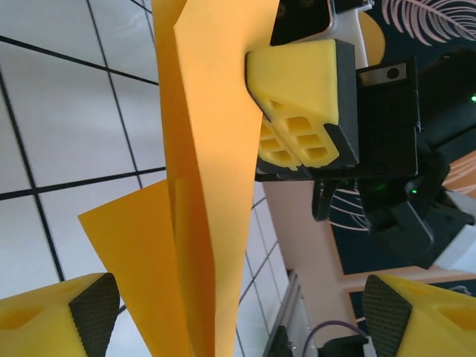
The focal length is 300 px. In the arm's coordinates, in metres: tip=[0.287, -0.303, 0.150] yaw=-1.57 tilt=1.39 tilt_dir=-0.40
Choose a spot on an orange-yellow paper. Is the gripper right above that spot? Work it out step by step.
Orange-yellow paper: at (212, 117)
Where the gripper would land: (234, 288)
Offset right in the image ≈ -0.038 m
Offset up in the image ≈ 0.038 m
Image right, in the arm's axes = (cos(yaw), sin(yaw)) = (cos(-1.57), sin(-1.57)) = (0.001, -1.000)
Image up, in the arm's axes = (-sin(yaw), cos(yaw)) = (1.000, 0.001)
Move = offset right * image right + offset up * image up = -0.038 * (0.001, -1.000) + 0.038 * (1.000, 0.001) = (0.038, 0.038) m
New position = tip + move = (0.287, -0.303) + (0.038, 0.038) = (0.325, -0.265) m
Length of the move = sqrt(0.038^2 + 0.038^2) = 0.054 m
Lined up (within 0.02 m)? 0.054 >= 0.02, so no
